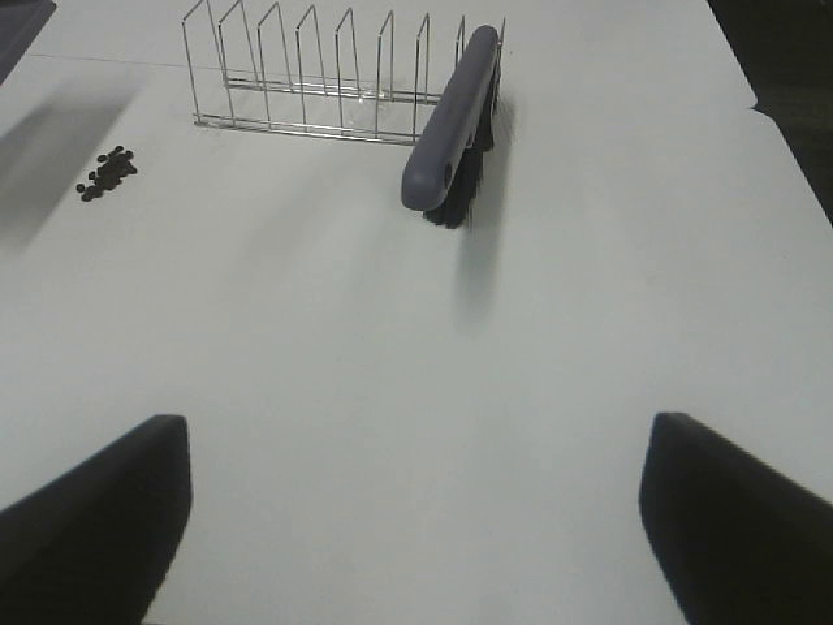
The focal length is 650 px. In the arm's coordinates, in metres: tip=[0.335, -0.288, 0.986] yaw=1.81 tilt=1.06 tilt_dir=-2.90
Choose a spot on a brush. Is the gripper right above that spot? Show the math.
Brush: at (449, 124)
Going straight down, the gripper lands: below the picture
Offset right in the picture: about 0.029 m
Offset up in the picture: about 0.313 m
Picture right, in the arm's axes = (cos(yaw), sin(yaw)) = (cos(1.81), sin(1.81)) = (-0.237, 0.972)
Picture up, in the arm's axes = (-sin(yaw), cos(yaw)) = (-0.972, -0.237)
Move = offset right * picture right + offset up * picture up = 0.029 * (-0.237, 0.972) + 0.313 * (-0.972, -0.237) = (-0.311, -0.046) m
Target = tip + move = (0.335, -0.288) + (-0.311, -0.046) = (0.024, -0.334) m
Distance to move = sqrt((-0.311)^2 + (-0.046)^2) = 0.314 m
Lined up (within 0.02 m)? 0.314 >= 0.02, so no
